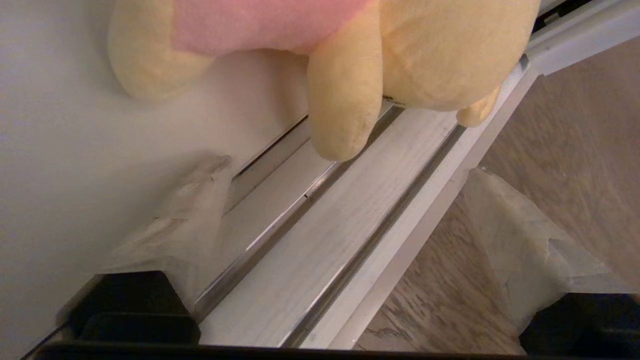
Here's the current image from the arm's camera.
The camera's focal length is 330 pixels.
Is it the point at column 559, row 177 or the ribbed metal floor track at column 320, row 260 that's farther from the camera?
The point at column 559, row 177 is further.

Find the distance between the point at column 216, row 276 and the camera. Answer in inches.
Maybe 5.0 in.

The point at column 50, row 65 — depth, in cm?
It's about 11.0 cm away.

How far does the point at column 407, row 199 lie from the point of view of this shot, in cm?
It's 18.0 cm away.

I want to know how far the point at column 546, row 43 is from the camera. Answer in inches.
Looks like 9.2 in.

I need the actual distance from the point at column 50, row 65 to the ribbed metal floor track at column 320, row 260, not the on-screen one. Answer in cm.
approx 12.5 cm

